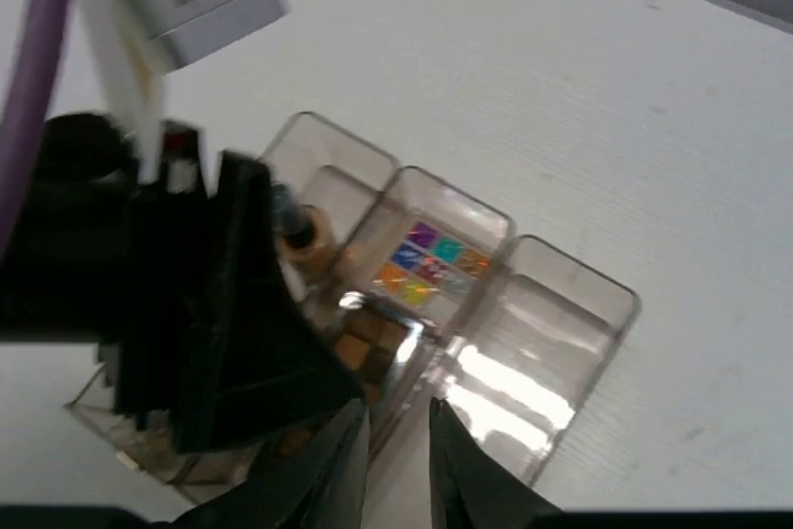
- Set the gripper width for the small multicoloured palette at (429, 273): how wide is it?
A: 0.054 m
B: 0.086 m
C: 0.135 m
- A
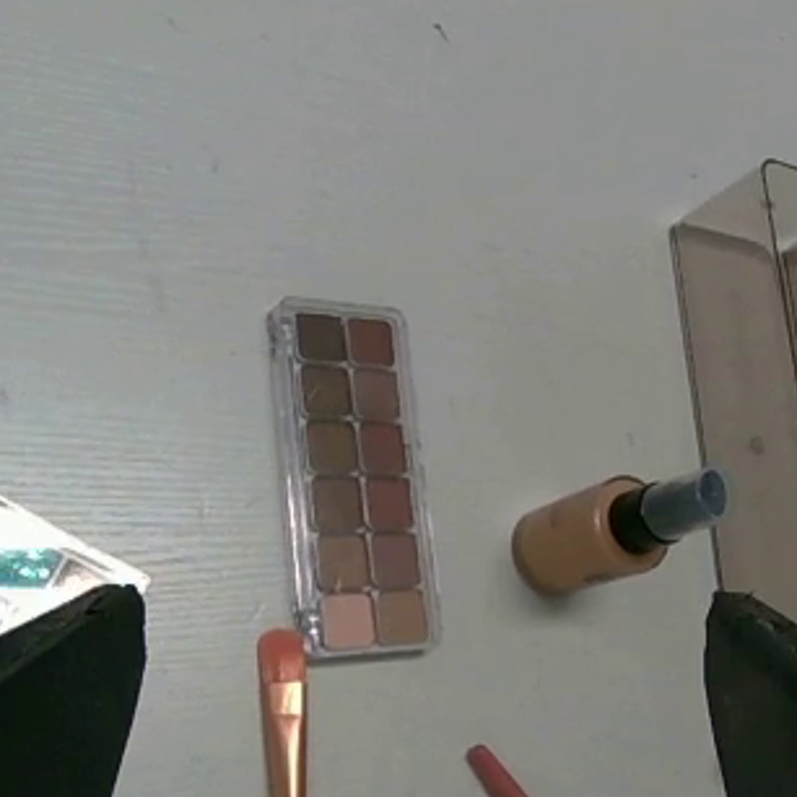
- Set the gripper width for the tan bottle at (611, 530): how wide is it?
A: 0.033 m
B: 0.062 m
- A
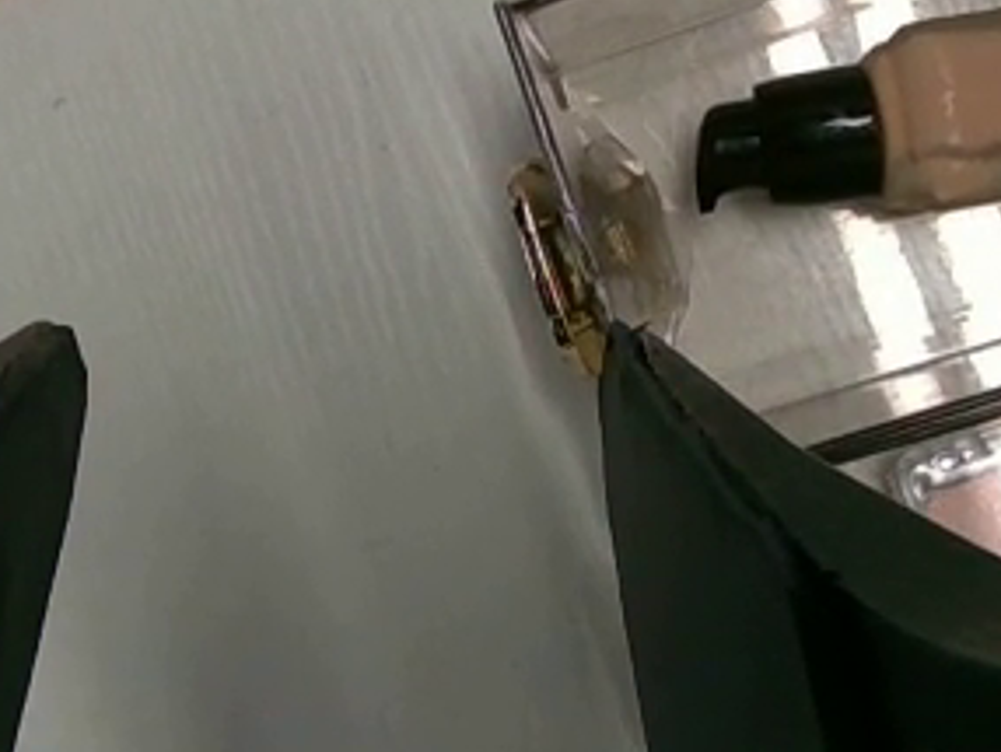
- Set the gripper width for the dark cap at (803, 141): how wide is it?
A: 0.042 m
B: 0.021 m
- B
